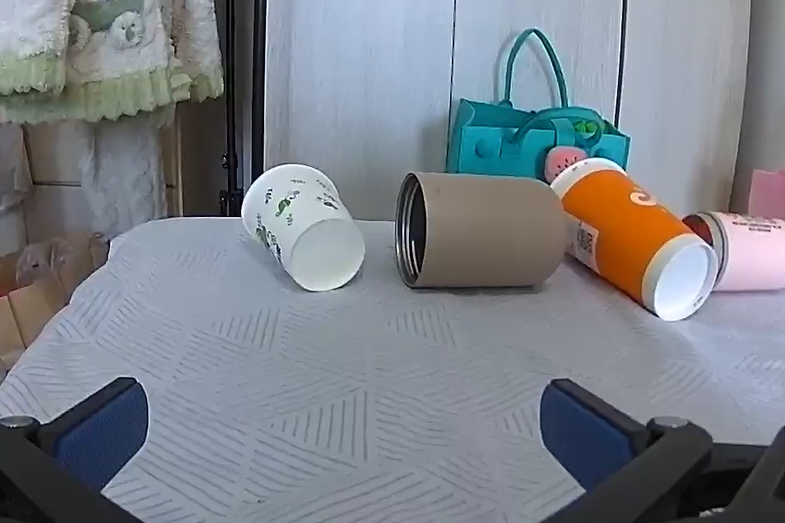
Q1. To grasp the tan cup @ (460, 228), what opening width is needed?
A1. About 7.1 centimetres.

Q2. What's the overall length of the tan cup @ (460, 228)?
A2. About 11.7 centimetres.

Q3. Hey, which is nearer the camera, the tan cup @ (460, 228) or the teal bag?
A3. The tan cup.

Q4. Report the depth value at the pink cup @ (757, 250).
A4. About 39.0 centimetres.

